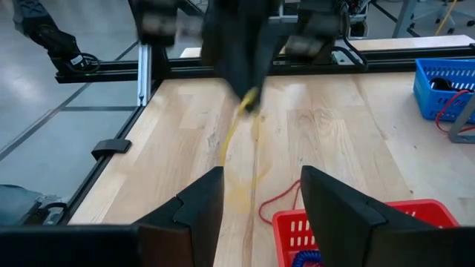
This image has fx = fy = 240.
If the end effector travels 5.4 cm straight along where it's pointed, does it stop short of the red basket at (x=294, y=237)?
Answer: yes
You're trying to reach the red basket at (x=294, y=237). Move left or right?
Answer: right
